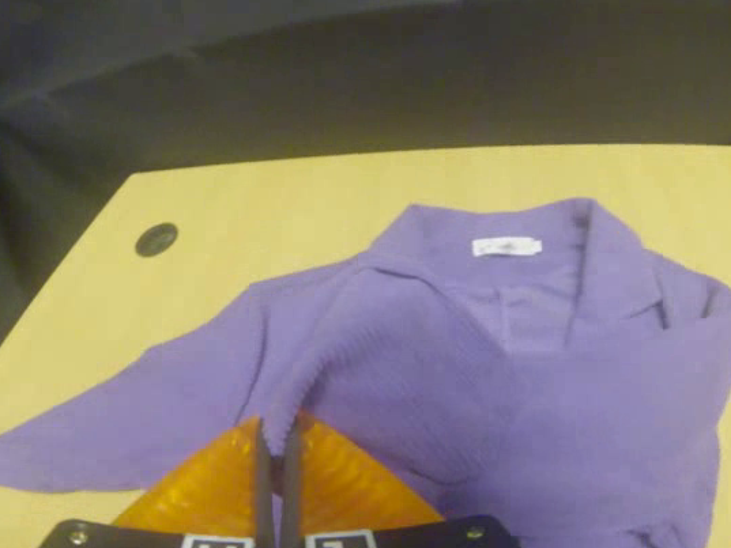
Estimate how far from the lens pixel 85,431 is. That's 10.5 inches.
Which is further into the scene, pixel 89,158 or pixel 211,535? That would be pixel 89,158.
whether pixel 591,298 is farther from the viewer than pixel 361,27 nope
